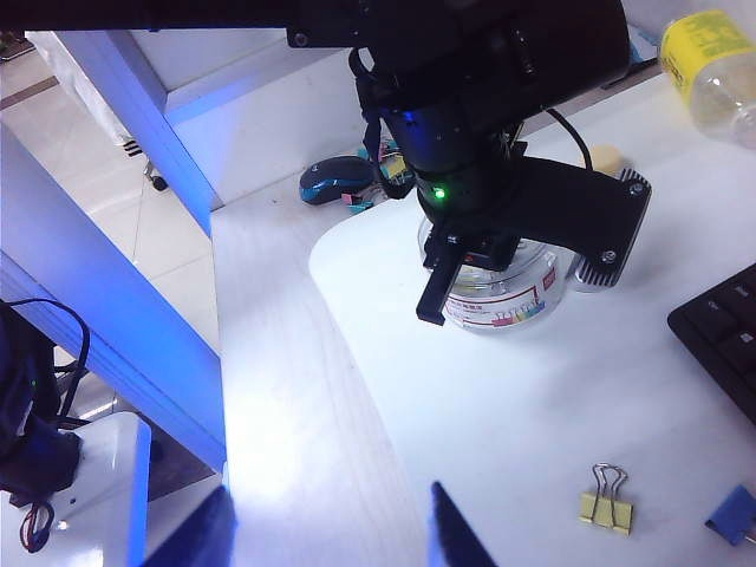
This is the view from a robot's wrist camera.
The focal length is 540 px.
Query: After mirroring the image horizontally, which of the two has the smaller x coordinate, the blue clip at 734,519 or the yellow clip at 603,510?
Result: the blue clip
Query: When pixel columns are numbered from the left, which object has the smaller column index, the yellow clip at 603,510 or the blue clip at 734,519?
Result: the yellow clip
